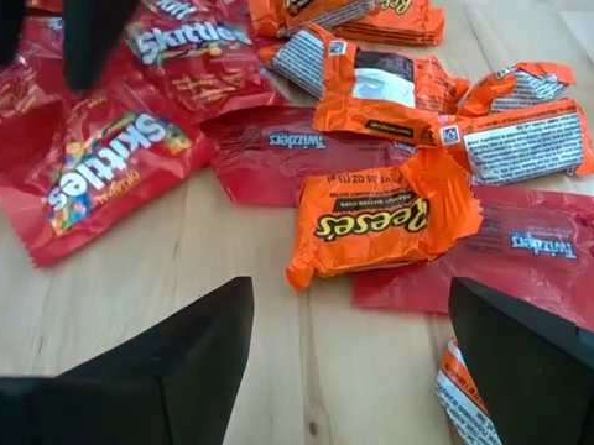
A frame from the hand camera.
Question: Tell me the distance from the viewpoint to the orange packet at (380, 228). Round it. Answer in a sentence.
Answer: The orange packet at (380, 228) lies at roughly 15 cm from the camera.

